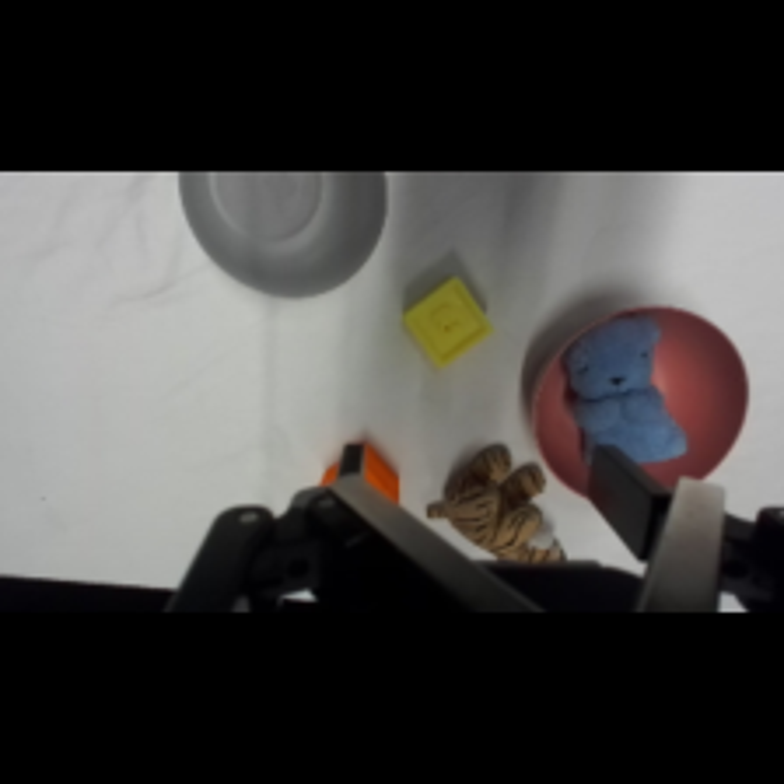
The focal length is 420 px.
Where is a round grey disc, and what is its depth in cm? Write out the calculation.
Location: (278, 232)
Edges: (194, 234), (379, 234)
Apparent span = 379 - 194 = 185 px
Real span ≈ 15.2 cm
Distance = focal length * real span / apparent span = 420 * 15.2 / 185 = 34.5 cm
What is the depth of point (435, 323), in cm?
35.5
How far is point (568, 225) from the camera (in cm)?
37.9
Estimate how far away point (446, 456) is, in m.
0.434
